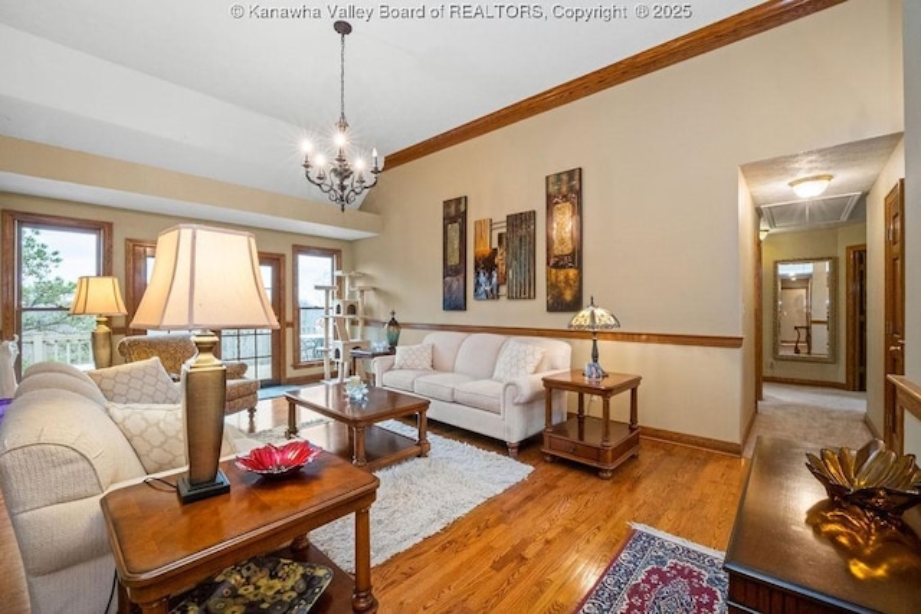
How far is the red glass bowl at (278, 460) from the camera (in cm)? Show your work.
Endpoints: (235, 463), (321, 450)
True size ≈ 31.1 cm
Size in pixels = √((321 − 235)² + (463 − 450)²) = 87 px
Focal length ≈ 390 px
Distance from the camera = focal length × true size / size in pixels = 390 × 31.1 / 87 = 139.4 cm
